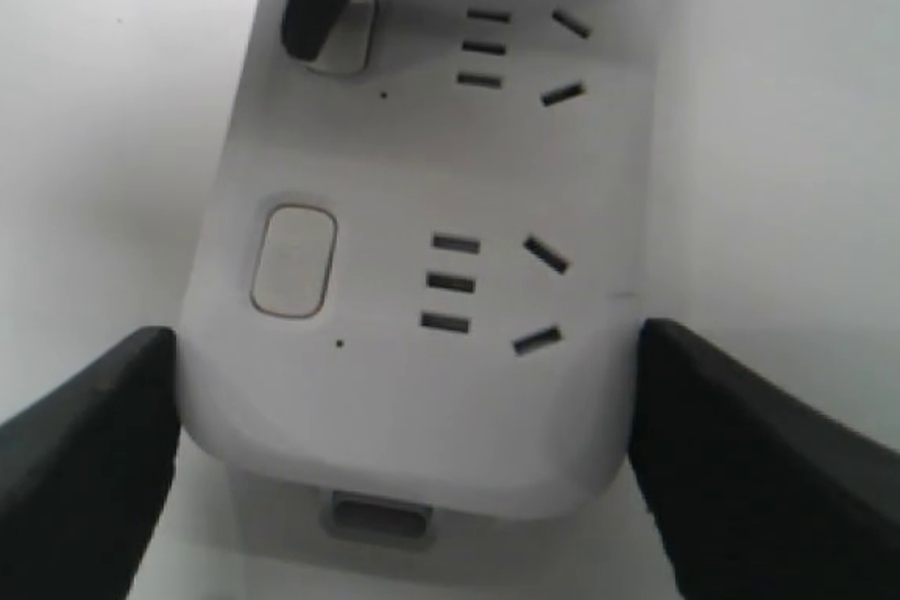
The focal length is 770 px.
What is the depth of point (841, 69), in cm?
16.5
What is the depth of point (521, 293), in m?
0.118
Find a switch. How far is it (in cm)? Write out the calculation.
Pixel: (351, 41)
Endpoints: (326, 74), (376, 6)
Size in pixels = sqrt((376 - 326)^2 + (74 - 6)^2) = 84 px
Real size ≈ 1.5 cm
Depth = focal length * real size / size in pixels = 770 * 1.5 / 84 = 13.8 cm
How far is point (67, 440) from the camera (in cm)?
8.4
